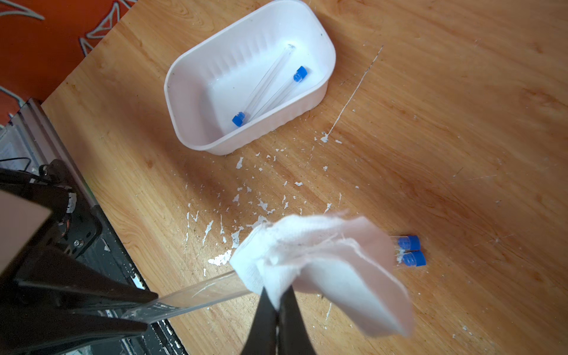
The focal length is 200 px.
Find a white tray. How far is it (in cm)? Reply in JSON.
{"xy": [214, 77], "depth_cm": 36.4}
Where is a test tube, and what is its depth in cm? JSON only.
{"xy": [243, 116], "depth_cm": 33.4}
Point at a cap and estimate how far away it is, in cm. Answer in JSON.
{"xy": [300, 74], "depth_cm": 32.6}
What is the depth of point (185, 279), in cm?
30.2
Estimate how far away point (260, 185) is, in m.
0.312
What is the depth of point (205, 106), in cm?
36.1
